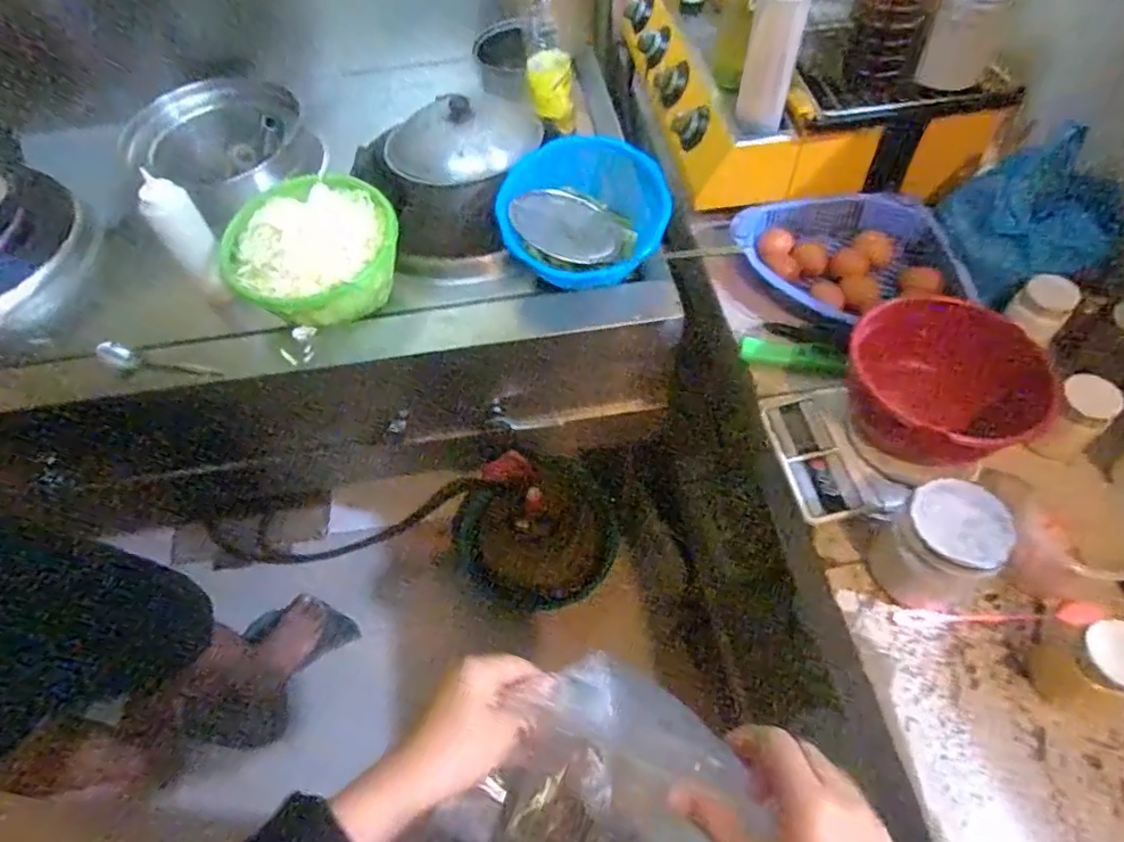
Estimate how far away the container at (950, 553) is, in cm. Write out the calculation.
Edge pixels: (992, 492), (893, 600)
Physical size ≈ 13.5 cm
Size in the image = √((992 - 893)² + (600 - 492)²) = 147 px
Focal length ≈ 640 px
Depth = focal length · physical size / size in the image = 640 · 13.5 / 147 = 58.8 cm
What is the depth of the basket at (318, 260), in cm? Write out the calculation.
Edge pixels: (218, 250), (397, 250)
Physical size ≈ 24.6 cm
Size in the image = 397 - 218 = 179 px
Depth = focal length · physical size / size in the image = 640 · 24.6 / 179 = 88.0 cm
